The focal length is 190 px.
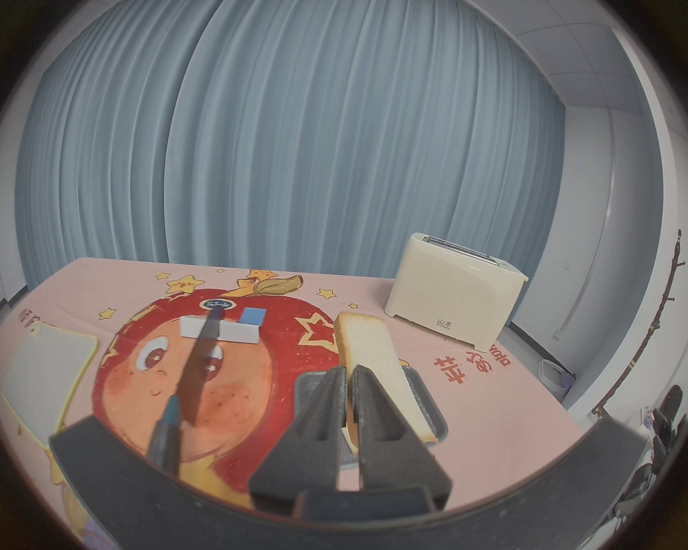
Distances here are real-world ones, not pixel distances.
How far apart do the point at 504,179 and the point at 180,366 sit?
1.803 m

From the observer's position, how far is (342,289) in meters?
0.434

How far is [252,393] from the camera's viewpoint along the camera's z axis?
0.170 meters

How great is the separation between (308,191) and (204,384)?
2.777 ft

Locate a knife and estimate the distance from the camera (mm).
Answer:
(198, 362), 146 mm

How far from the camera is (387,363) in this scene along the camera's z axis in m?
0.094

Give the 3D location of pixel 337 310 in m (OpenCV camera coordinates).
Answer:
(-0.012, 0.067, 0.351)

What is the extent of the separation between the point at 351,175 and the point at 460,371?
2.920ft

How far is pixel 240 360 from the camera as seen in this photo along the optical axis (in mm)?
205

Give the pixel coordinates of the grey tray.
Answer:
[428,416]

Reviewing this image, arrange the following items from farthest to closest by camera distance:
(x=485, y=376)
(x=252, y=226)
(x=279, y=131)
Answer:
(x=252, y=226)
(x=279, y=131)
(x=485, y=376)

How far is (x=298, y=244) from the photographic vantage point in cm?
93.3

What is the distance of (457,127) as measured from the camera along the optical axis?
0.815 m

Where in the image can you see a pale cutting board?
(42, 371)

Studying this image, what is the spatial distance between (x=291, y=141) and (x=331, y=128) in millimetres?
193

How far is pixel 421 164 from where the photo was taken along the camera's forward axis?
889mm

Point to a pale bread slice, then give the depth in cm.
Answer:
[369, 353], 9.3 cm

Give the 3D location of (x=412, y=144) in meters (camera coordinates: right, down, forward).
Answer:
(0.364, -0.695, 0.831)

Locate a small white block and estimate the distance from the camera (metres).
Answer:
[224, 329], 0.222 metres

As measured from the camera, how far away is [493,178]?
3.248ft

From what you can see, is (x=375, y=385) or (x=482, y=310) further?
(x=482, y=310)

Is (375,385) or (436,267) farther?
(436,267)
